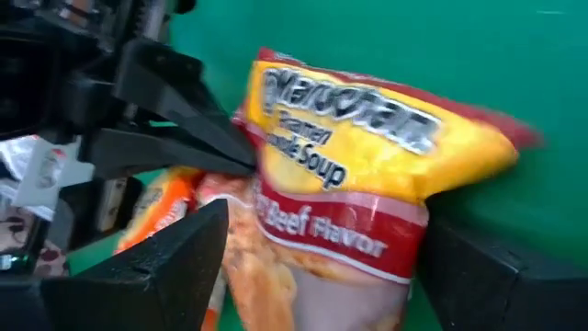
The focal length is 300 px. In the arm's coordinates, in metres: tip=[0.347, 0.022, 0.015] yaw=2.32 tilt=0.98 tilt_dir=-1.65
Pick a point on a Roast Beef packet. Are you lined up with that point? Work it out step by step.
Roast Beef packet: pixel (350, 175)
Where the gripper would land, going straight down: (321, 216)
Gap right in the image ≈ 0.022 m
Gap up in the image ≈ 0.009 m
Image right, in the arm's axes = (cos(yaw), sin(yaw)) = (cos(2.32), sin(2.32)) = (-0.681, 0.732)
Image up, in the arm's axes = (-sin(yaw), cos(yaw)) = (-0.732, -0.681)
Move = gap right × image right + gap up × image up = 0.022 × (-0.681, 0.732) + 0.009 × (-0.732, -0.681) = (-0.022, 0.010) m
Goal = tip + move = (0.347, 0.022) + (-0.022, 0.010) = (0.325, 0.032) m
Length of the move = √((-0.022)² + 0.010²) = 0.024 m
Lined up (within 0.02 m)? 0.024 ≥ 0.02, so no
